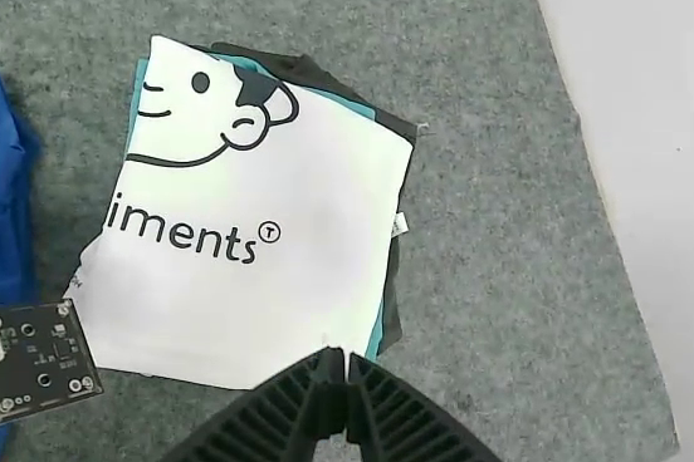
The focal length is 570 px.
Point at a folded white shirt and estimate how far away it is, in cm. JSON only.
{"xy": [257, 259], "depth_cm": 29.8}
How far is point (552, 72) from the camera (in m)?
0.494
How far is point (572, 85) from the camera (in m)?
0.497
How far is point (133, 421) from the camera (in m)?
0.296
